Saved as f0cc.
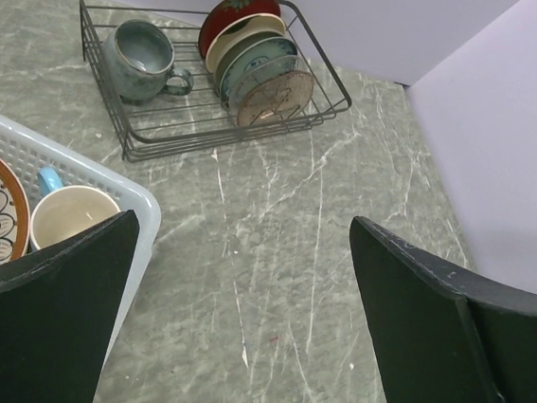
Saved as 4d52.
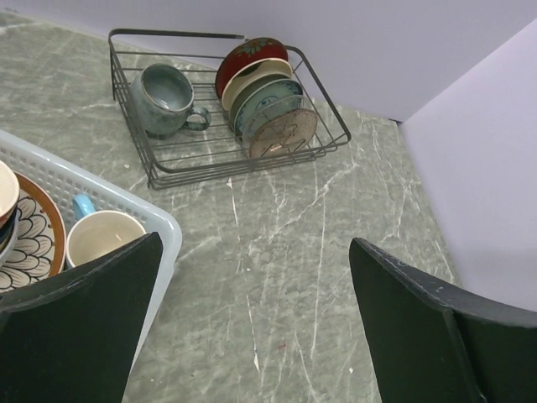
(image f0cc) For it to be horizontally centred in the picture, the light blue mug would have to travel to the right.
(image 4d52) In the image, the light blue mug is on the left.
